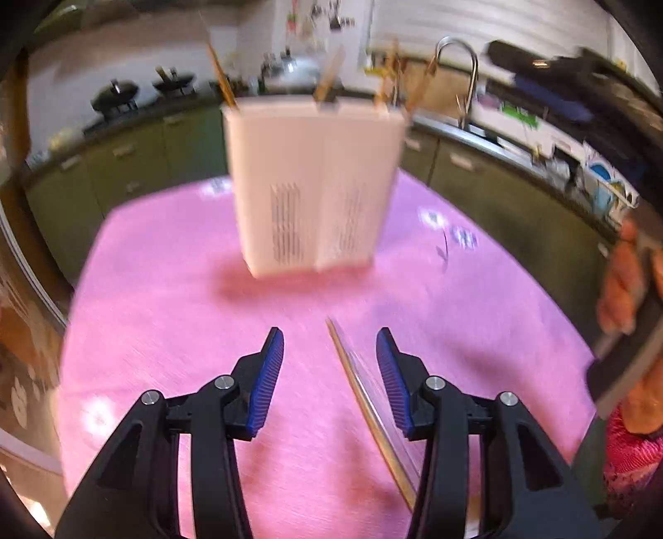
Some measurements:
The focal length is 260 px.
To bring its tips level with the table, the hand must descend 6.7 centimeters.
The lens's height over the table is 18.3 centimeters.
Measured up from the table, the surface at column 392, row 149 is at 13.1 centimeters.
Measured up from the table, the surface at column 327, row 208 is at 7.5 centimeters.
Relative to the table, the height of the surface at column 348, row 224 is 5.7 centimeters.
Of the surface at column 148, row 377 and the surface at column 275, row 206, the surface at column 148, row 377 is lower.
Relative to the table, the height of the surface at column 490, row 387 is 0.0 centimeters.
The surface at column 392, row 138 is 14.0 centimeters above the table.
